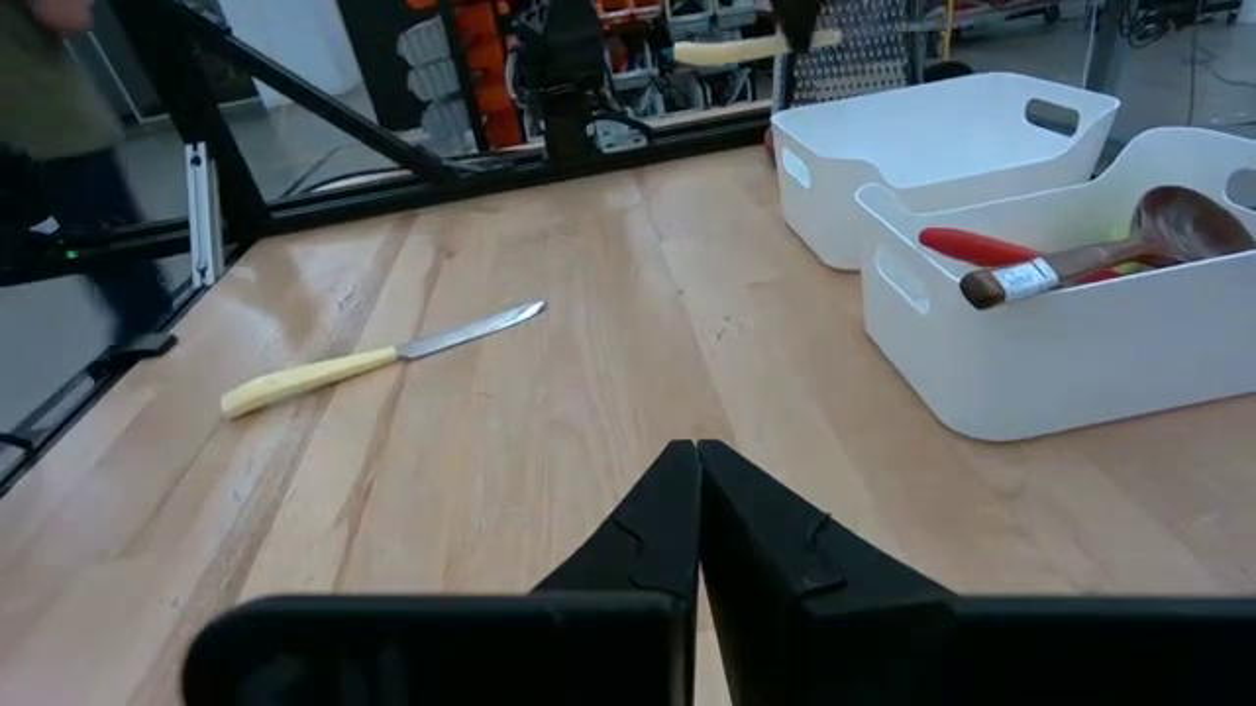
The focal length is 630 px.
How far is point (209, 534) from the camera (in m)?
0.32
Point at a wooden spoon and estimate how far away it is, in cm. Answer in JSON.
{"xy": [1184, 232], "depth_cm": 30.7}
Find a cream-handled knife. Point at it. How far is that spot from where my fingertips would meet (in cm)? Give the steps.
Where the fingertips would meet: pixel (691, 466), depth ~ 10.9 cm
Cream-handled knife: pixel (285, 383), depth ~ 40.5 cm
Forward = object depth - fingertip depth = 40.5 - 10.9 = 29.6 cm
Right of the fingertips ~ -23.3 cm
Down from the fingertips ~ -0.2 cm
Total distance = sqrt(forward**2 + right**2 + down**2) = sqrt(29.6**2 + (-23.3)**2 + (-0.2)**2) = 37.7 cm
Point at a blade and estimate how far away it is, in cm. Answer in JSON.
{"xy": [456, 336], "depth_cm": 44.2}
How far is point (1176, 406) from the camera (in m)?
0.28
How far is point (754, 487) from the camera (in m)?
0.08
